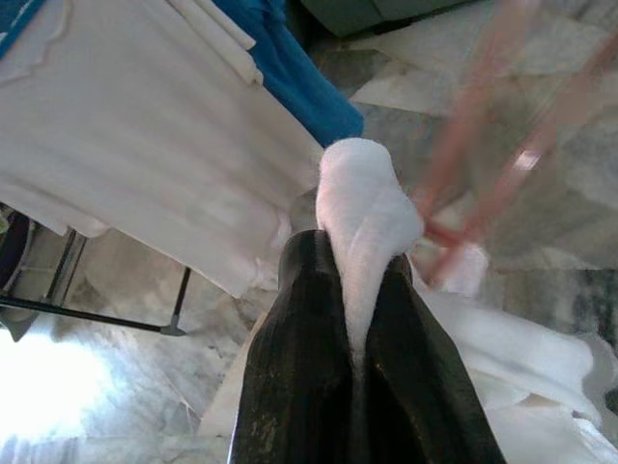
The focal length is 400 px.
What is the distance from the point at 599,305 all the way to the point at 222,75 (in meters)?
0.715

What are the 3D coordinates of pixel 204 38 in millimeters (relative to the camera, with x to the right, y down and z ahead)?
(-160, -287, 572)

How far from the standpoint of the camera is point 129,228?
0.671 meters

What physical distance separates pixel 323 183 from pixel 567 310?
2.322ft

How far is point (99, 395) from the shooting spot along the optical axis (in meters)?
1.150

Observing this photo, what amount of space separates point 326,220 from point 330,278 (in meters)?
0.020

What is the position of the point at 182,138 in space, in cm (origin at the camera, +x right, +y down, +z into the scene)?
(-21.7, -15.5, 64.4)

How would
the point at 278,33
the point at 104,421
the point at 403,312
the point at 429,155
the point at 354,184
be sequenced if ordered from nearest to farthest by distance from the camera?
the point at 403,312
the point at 354,184
the point at 278,33
the point at 429,155
the point at 104,421

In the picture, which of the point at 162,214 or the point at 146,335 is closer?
the point at 162,214

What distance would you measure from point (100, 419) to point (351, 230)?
1.323 metres

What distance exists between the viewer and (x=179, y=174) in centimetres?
67.5

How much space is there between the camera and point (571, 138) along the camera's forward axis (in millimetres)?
752

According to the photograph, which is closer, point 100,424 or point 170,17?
point 170,17

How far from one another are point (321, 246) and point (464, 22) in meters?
1.101

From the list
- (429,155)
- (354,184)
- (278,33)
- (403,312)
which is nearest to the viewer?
(403,312)

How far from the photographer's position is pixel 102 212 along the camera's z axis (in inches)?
25.07

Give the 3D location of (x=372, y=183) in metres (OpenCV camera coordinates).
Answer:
(0.014, -0.011, 0.088)

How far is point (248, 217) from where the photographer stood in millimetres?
789

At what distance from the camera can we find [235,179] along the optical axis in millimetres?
734

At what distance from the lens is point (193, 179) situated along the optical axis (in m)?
0.692

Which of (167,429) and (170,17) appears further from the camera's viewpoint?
(167,429)

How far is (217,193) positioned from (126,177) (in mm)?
160

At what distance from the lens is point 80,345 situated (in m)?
1.292
